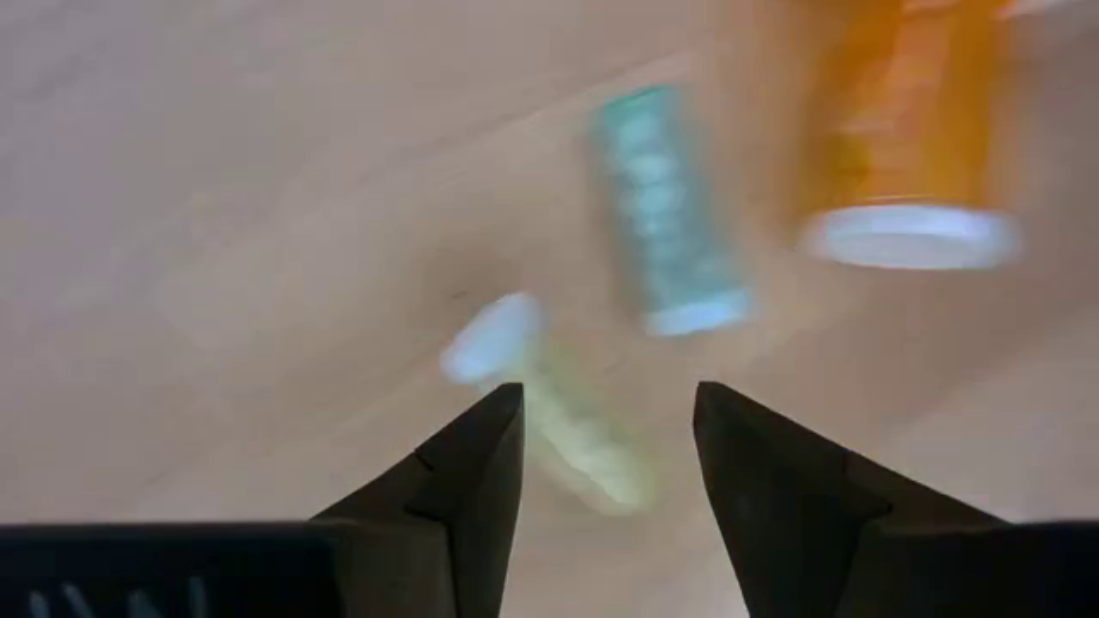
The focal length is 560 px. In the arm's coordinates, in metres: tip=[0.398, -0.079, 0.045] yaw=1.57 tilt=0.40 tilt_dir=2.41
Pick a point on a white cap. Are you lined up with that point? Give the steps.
White cap: pixel (493, 340)
Spot straight below the gripper: (540, 374)
Offset right in the picture ≈ -0.014 m
Offset up in the picture ≈ 0.010 m
Picture right, in the arm's axes = (cos(yaw), sin(yaw)) = (cos(1.57), sin(1.57)) = (0.001, 1.000)
Picture up, in the arm's axes = (-sin(yaw), cos(yaw)) = (-1.000, 0.001)
Move = offset right × picture right + offset up × picture up = -0.014 × (0.001, 1.000) + 0.010 × (-1.000, 0.001) = (-0.010, -0.014) m
New position = tip + move = (0.398, -0.079) + (-0.010, -0.014) = (0.388, -0.093) m
Length of the move = √((-0.010)² + (-0.014)²) = 0.017 m
Lined up (within 0.02 m)? 0.017 < 0.02, so yes
